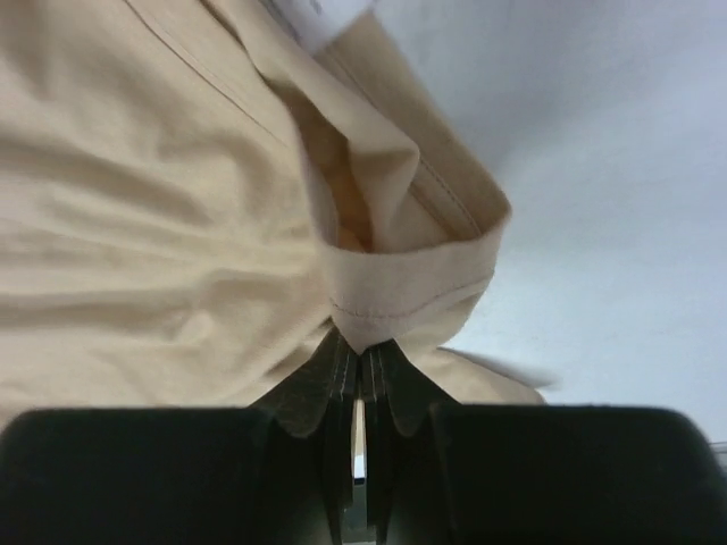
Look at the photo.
> Where along the depth axis is the spot at pixel (477, 60), counting from the camera, in cm? Return JSON.
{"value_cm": 13.7}
> Find the distance between the tan t-shirt at pixel (135, 226) and the camera. (Unit: cm) Return JSON.
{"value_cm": 18.1}
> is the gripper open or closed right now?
closed, pinching some fabric
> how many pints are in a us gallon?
8 pints
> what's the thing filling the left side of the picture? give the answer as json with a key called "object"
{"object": "tan cloth"}
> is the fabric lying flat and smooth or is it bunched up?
it's bunched up and wrinkled, with folds near the gripper tips.
